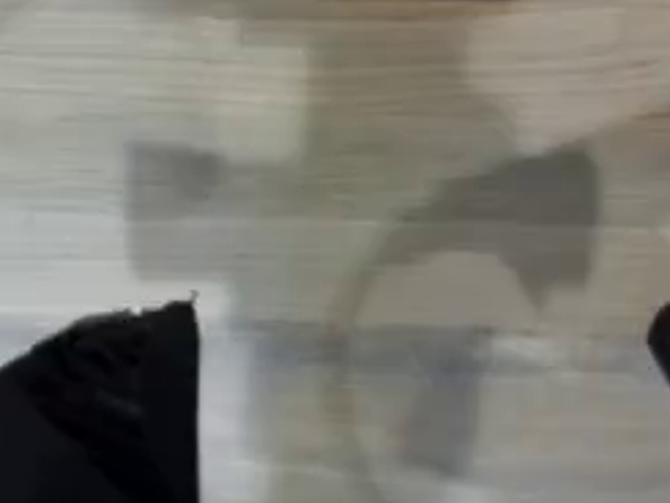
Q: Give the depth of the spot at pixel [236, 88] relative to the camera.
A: 0.415 m
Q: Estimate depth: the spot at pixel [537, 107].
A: 0.428 m
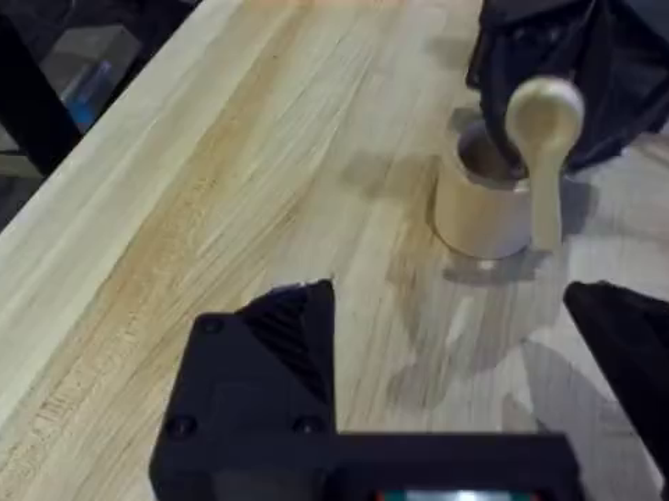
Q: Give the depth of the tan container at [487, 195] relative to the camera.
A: 0.245 m
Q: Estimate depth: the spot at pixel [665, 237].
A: 0.286 m
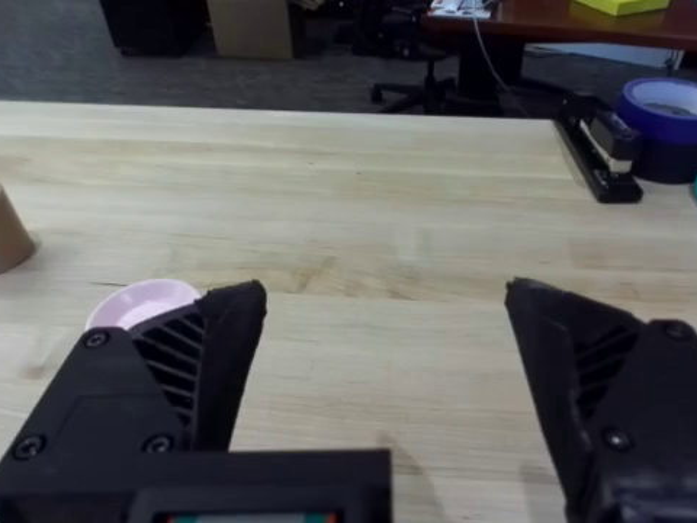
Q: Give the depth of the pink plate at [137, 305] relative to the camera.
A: 0.402 m
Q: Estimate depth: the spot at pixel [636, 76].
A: 2.758 m
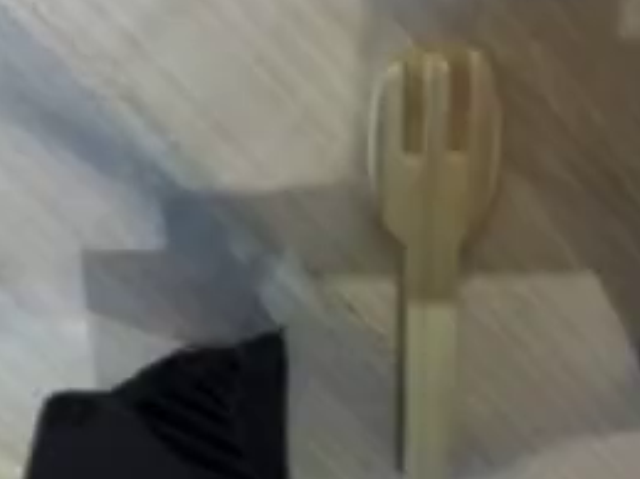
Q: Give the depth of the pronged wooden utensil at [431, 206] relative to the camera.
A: 0.186 m
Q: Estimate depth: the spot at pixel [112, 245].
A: 0.187 m
